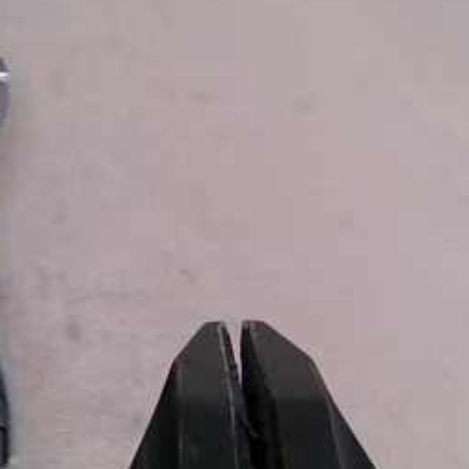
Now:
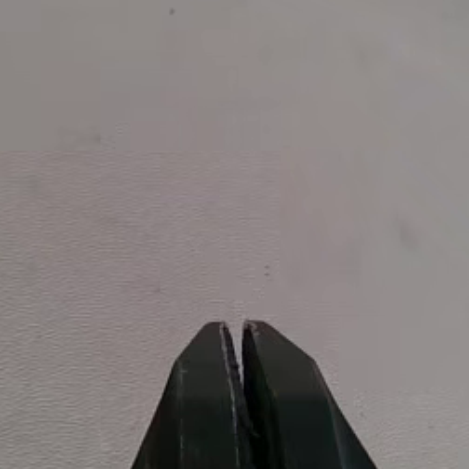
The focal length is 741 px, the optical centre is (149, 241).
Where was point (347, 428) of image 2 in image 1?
on the gripper
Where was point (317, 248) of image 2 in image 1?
out of view
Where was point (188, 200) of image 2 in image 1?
out of view
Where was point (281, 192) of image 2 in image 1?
out of view
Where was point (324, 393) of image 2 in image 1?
on the gripper
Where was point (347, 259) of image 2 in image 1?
out of view
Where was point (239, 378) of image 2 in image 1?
on the gripper
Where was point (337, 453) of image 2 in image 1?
on the gripper
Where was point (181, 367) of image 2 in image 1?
on the gripper
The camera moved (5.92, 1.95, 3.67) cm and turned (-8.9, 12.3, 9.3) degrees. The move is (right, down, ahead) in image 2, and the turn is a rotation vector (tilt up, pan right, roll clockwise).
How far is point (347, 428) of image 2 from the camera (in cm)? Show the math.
In image 1: it moves with the camera, so can't triangulate
Estimated depth ≈ 7.9 cm
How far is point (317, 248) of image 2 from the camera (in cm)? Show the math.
In image 1: out of view, so can't triangulate
Estimated depth ≈ 19.8 cm
